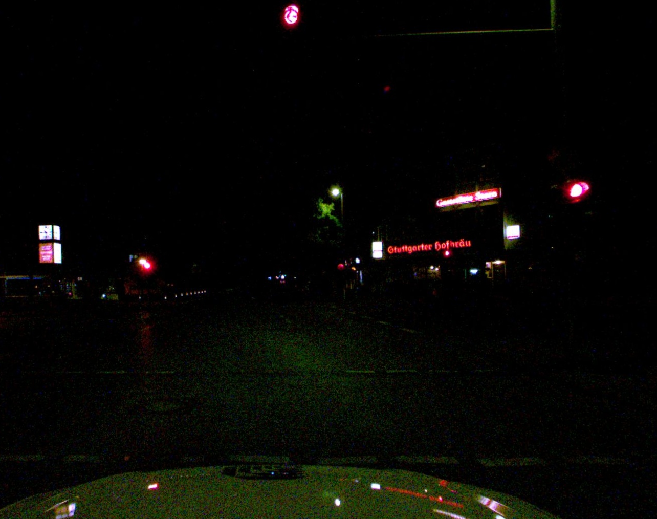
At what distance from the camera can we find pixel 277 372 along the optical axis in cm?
808

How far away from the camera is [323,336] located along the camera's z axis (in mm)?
13568

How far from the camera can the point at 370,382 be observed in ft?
24.6

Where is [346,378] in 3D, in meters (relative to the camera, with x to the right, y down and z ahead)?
(0.24, 1.82, 7.77)

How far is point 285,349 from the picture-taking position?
35.5 feet

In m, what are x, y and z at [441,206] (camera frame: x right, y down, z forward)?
(8.00, -3.82, 38.18)

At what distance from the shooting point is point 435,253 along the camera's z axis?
38337 millimetres

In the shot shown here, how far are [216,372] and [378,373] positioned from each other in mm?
2657

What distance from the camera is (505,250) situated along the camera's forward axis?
3667 centimetres

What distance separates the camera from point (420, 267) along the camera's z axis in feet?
147

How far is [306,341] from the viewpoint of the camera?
1244 centimetres

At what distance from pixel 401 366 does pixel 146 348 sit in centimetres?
581

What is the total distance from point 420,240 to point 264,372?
32578 millimetres

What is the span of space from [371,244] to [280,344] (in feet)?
125

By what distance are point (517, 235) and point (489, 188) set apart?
3766 millimetres

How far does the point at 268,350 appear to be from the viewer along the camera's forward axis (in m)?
10.5

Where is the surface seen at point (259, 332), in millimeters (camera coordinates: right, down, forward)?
(-2112, 2153, 14640)
